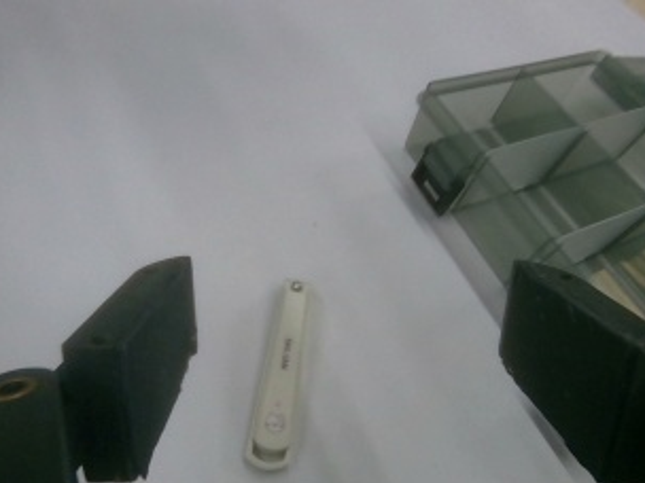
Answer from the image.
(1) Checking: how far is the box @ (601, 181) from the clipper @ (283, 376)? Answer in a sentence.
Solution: The distance of the box from the clipper is about 7.0 inches.
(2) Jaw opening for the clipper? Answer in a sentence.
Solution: The clipper measures 0.6 inches across.
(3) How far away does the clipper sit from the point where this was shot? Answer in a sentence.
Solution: The clipper is at a depth of 6.5 inches.
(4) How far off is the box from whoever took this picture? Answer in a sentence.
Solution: From where the picture was taken, the box is about 8.6 inches away.
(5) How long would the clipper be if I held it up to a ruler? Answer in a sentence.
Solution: The span of the clipper along its longest direction is 2.8 inches.
